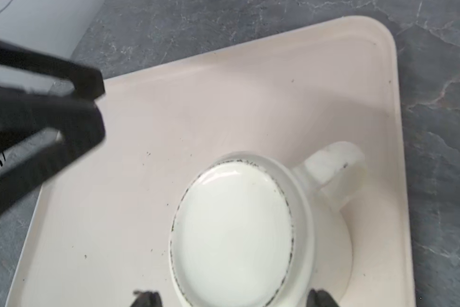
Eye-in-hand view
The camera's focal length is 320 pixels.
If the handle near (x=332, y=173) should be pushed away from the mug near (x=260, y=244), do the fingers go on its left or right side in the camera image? Left
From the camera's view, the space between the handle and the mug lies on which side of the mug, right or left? Right
